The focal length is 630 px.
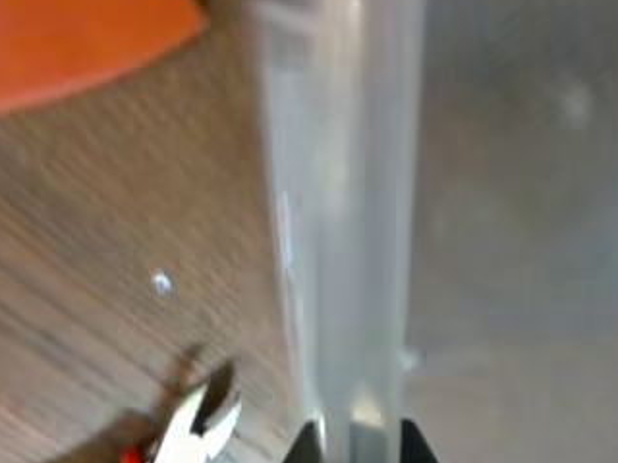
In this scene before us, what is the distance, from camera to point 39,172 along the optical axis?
5.75 inches

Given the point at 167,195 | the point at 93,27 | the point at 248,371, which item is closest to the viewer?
the point at 93,27

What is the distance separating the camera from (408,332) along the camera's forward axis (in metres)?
0.188

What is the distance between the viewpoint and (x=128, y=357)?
0.543 feet

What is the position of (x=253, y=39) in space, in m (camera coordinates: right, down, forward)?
(-0.013, -0.045, 0.150)

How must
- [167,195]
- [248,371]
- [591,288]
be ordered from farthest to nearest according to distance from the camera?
[591,288] > [248,371] > [167,195]

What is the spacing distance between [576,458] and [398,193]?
0.437 ft

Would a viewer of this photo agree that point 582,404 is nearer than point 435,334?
No

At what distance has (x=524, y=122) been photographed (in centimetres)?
17.5

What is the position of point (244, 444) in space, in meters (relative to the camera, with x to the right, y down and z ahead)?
(-0.018, 0.062, 0.184)

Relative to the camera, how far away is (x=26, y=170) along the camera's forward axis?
0.476ft

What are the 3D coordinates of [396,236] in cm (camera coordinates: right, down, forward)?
(2.5, 0.1, 17.7)

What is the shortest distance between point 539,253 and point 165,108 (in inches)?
4.70

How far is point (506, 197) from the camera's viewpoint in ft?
0.597

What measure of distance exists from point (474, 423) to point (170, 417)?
0.326 ft

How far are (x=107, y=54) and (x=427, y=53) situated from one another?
78 mm

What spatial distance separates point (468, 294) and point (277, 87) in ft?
0.280

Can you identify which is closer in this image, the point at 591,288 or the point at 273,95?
the point at 273,95

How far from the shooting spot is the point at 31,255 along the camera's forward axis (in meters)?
0.151

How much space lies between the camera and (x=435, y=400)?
199 mm

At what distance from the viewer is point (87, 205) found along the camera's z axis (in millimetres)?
151

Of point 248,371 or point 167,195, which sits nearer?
point 167,195
